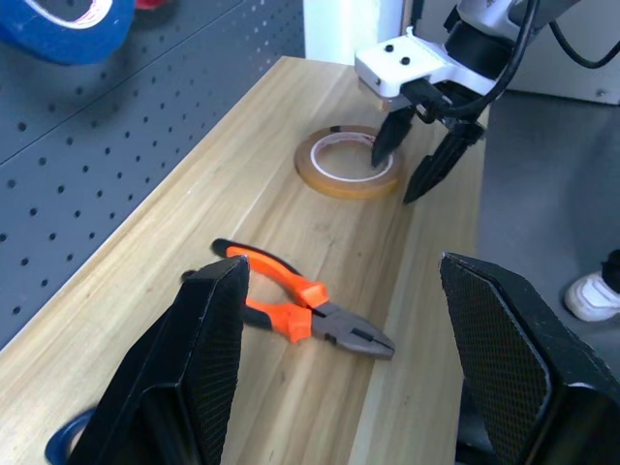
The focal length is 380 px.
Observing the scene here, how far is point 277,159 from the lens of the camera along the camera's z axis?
1.255 ft

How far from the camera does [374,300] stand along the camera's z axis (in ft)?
0.891

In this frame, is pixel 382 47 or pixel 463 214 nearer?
pixel 382 47

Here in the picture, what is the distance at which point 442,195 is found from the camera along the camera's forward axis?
0.344m

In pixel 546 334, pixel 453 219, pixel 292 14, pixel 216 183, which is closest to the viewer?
pixel 546 334

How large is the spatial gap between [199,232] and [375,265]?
14.6cm

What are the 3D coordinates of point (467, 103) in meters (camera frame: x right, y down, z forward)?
(0.111, -0.091, 0.263)

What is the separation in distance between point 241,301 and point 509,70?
217 mm

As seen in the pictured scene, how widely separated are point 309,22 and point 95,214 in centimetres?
47.1

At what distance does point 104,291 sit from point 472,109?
287 mm

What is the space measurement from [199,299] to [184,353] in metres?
0.013

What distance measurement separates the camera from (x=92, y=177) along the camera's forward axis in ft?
0.934

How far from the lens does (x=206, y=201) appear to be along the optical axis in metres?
0.343

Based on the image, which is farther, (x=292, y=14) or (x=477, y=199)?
(x=292, y=14)

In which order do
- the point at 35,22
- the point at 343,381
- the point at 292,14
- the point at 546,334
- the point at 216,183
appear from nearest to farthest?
the point at 546,334 → the point at 35,22 → the point at 343,381 → the point at 216,183 → the point at 292,14

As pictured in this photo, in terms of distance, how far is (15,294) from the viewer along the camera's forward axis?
0.823 ft

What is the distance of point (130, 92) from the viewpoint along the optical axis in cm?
29.7

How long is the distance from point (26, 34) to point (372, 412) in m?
0.259

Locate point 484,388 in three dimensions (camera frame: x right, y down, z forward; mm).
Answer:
(37, 33, 79)

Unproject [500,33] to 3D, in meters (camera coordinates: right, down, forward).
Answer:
(0.125, -0.130, 0.242)

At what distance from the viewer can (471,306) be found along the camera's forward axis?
8.6 cm

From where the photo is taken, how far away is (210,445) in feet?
0.232

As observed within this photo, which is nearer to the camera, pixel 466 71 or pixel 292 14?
pixel 466 71
